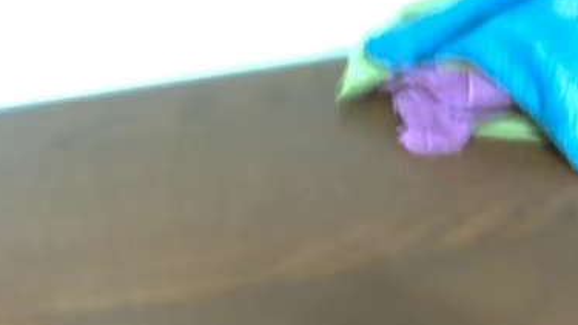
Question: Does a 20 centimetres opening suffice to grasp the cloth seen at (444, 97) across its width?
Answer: yes

